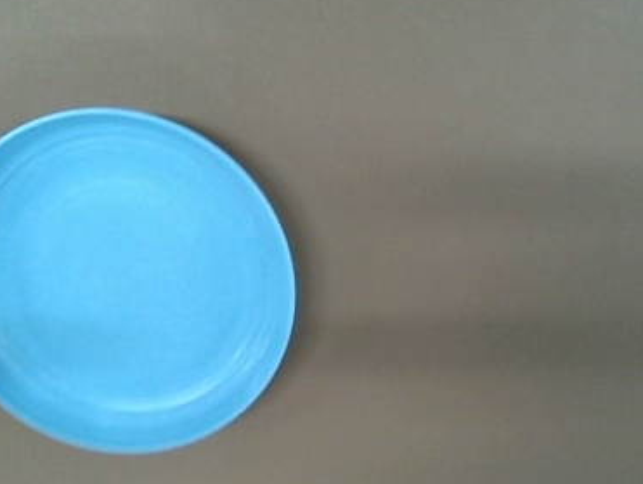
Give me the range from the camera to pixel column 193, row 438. ~386 millimetres
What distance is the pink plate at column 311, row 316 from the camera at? not visible
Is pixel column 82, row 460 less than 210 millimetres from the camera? no
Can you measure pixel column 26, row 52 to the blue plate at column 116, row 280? ~130 millimetres
